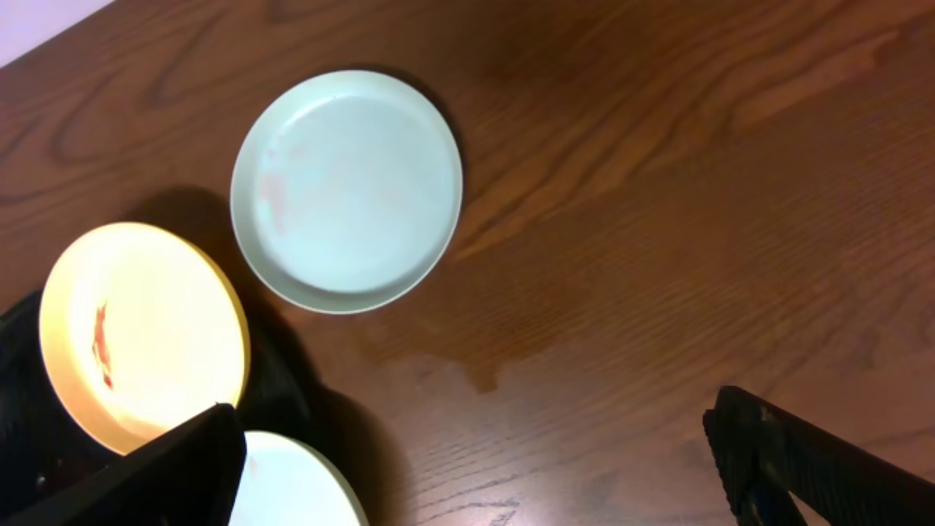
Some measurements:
- Identify whether the off-centre pale mint-blue round plate at 345,187 is left or right of the gripper in the image.
- left
- To center the gripper on the yellow round plate at 143,341, go left or right?
- left
- How much reach is still needed along the approach axis to get level with the off-centre pale mint-blue round plate at 345,187? Use meters.
- 0.288 metres
- What's the approach distance from the fingertips to the yellow round plate at 143,341? Use meters.
- 0.250 metres
